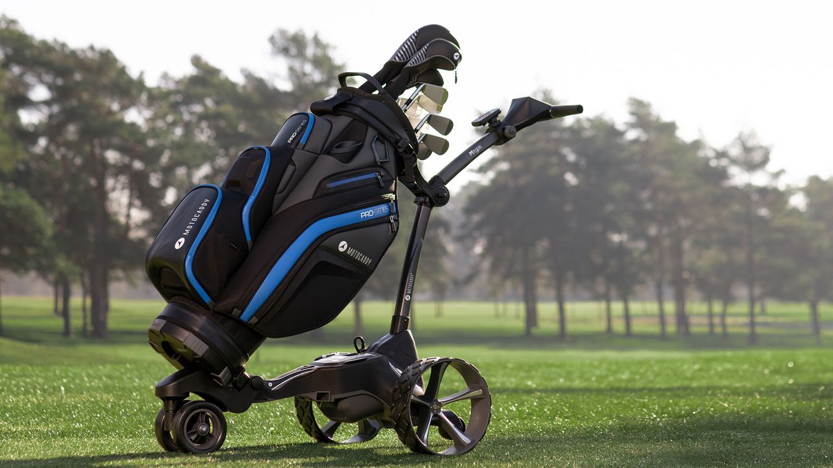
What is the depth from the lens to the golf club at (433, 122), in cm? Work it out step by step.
Edges: (418, 124), (452, 128)
Actual size across the line of sight ≈ 24.0 cm
Size in pixels = √((452 − 418)² + (128 − 124)²) = 34 px
Focal length ≈ 850 px
Distance from the camera = focal length × actual size / size in pixels = 850 × 24.0 / 34 = 600.0 cm
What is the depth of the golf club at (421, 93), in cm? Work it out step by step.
Edges: (406, 98), (445, 102)
Actual size across the line of sight ≈ 26.6 cm
Size in pixels = √((445 − 406)² + (102 − 98)²) = 39 px
Distance from the camera = focal length × actual size / size in pixels = 850 × 26.6 / 39 = 579.7 cm
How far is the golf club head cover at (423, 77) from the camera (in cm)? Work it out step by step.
Edges: (407, 84), (444, 82)
Actual size across the line of sight ≈ 25.3 cm
Size in pixels = √((444 − 407)² + (84 − 82)²) = 37 px
Distance from the camera = focal length × actual size / size in pixels = 850 × 25.3 / 37 = 581.2 cm
